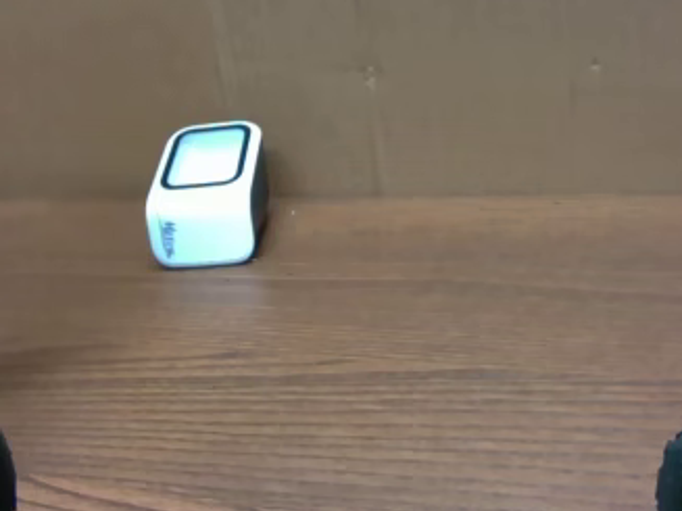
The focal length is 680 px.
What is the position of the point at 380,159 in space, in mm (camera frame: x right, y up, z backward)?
(38, 93, -648)

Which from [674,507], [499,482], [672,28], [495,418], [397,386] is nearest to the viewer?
[674,507]

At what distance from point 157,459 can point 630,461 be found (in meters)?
0.245

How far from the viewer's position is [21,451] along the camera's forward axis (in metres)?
0.396

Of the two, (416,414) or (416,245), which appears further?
(416,245)

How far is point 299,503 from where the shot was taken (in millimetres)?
338

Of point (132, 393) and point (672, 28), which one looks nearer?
point (132, 393)

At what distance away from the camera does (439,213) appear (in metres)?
0.611

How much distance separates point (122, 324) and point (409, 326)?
0.706 ft

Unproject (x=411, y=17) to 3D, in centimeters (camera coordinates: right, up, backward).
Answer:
(6.1, 20.6, -57.4)

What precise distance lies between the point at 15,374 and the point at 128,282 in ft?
0.406

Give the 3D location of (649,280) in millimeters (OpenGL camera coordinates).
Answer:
(214, -17, -471)

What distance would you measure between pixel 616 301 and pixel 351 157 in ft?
0.964

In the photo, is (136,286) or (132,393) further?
(136,286)

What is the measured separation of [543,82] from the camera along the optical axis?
570mm

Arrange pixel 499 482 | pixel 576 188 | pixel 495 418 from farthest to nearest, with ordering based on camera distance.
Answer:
pixel 576 188, pixel 495 418, pixel 499 482

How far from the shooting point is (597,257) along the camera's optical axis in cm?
50.8

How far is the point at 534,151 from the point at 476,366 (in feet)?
0.863

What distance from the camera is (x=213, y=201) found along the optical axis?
548 mm

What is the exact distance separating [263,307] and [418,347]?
127 millimetres

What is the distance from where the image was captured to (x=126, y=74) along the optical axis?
0.681 metres

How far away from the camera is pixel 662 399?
369 mm

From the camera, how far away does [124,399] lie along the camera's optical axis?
0.428 metres
